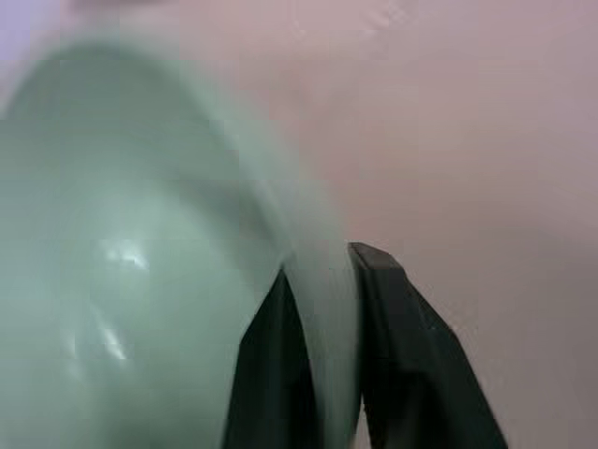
The picture puts the surface at x=159, y=197 at a depth of 13.2 centimeters.
The depth at the surface at x=334, y=96 is 17.3 centimeters.
The segment joining the surface at x=159, y=197 and the surface at x=127, y=233 has a length of 2.3 centimeters.
